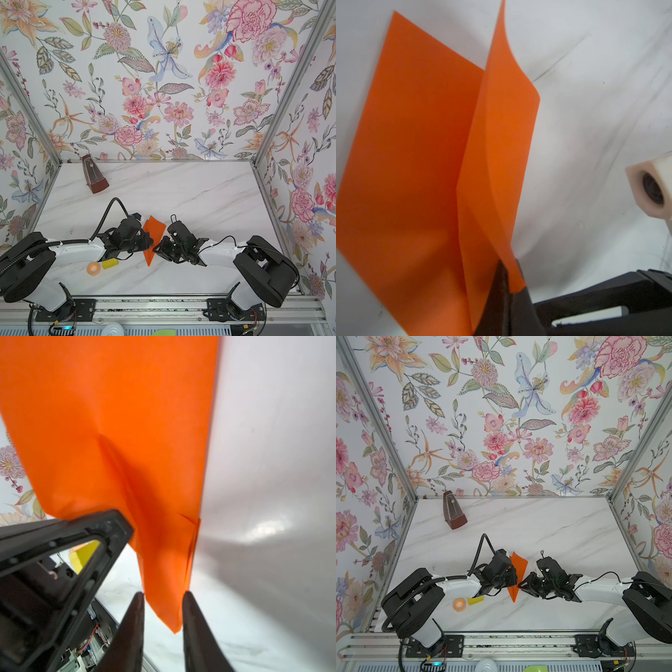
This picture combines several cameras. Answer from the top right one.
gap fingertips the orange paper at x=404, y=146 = 7.6 cm
